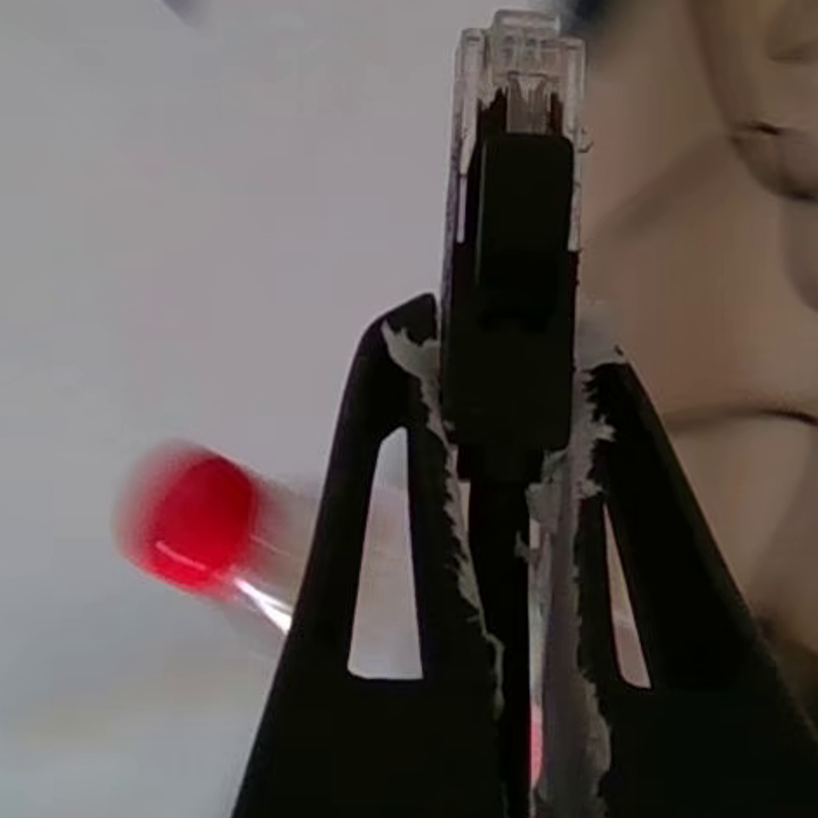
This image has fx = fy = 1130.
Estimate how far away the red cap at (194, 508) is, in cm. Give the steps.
Real span ~ 3.2 cm
Endpoints: (162, 579), (220, 455)
Span in the image = sqrt((220 - 162)**2 + (579 - 455)**2) = 137 px
Depth = focal length * real span / span in the image = 1130 * 3.2 / 137 = 26.4 cm
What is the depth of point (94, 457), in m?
0.443
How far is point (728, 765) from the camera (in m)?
0.077
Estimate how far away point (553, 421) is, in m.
0.107
